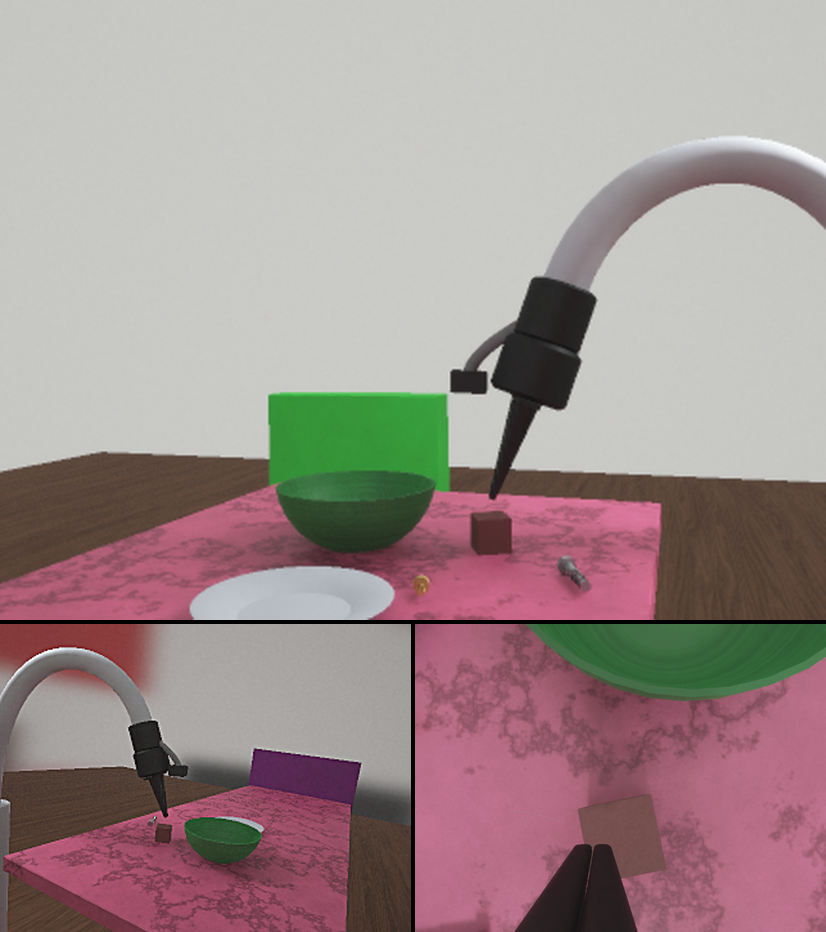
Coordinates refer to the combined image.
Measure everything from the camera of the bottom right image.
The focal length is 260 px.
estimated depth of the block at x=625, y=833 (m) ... 0.122
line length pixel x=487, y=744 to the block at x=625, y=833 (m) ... 0.103
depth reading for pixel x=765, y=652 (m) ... 0.135
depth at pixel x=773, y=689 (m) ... 0.161
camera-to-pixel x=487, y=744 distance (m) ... 0.161
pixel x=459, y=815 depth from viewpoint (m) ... 0.159
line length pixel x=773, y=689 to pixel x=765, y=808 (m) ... 0.073
